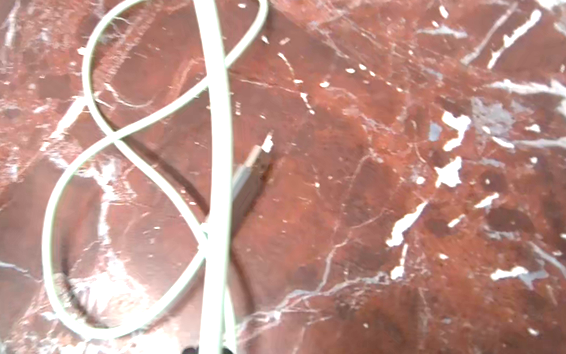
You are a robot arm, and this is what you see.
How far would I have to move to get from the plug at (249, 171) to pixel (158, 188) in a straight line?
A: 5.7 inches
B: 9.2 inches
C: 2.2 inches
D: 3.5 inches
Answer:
C: 2.2 inches
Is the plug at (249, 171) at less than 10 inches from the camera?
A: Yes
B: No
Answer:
A: Yes
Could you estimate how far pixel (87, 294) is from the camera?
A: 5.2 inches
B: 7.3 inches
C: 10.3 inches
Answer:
B: 7.3 inches
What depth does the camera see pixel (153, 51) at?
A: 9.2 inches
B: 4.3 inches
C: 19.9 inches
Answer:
A: 9.2 inches
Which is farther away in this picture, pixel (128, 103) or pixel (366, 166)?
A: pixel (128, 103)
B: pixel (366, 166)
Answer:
A: pixel (128, 103)
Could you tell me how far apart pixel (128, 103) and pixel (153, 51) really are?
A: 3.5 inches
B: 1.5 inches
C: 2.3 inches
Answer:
B: 1.5 inches
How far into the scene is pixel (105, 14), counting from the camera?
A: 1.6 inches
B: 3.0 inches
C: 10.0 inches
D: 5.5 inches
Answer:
C: 10.0 inches
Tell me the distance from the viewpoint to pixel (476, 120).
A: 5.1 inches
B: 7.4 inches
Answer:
B: 7.4 inches
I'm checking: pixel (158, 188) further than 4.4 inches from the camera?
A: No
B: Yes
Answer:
B: Yes
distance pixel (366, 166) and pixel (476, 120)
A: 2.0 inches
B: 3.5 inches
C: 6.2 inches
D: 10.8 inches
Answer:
A: 2.0 inches
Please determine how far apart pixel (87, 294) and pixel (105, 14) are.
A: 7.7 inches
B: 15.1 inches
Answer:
A: 7.7 inches
